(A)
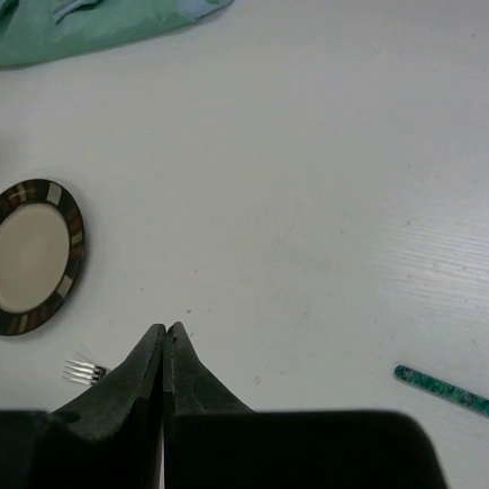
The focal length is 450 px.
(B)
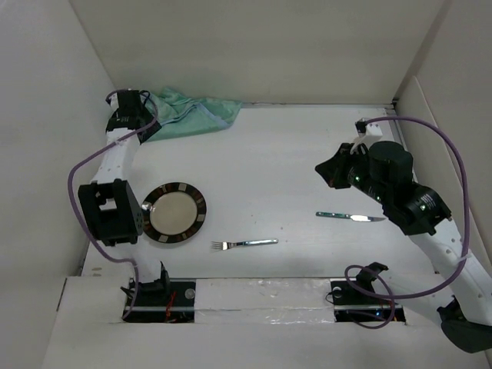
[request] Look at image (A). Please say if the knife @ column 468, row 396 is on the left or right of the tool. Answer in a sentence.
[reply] For the knife @ column 468, row 396, it's right.
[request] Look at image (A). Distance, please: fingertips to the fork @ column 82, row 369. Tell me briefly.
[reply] 423 millimeters from the fingertips.
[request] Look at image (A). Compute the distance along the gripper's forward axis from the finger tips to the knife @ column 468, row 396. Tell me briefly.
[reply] Roughly 73 millimeters.
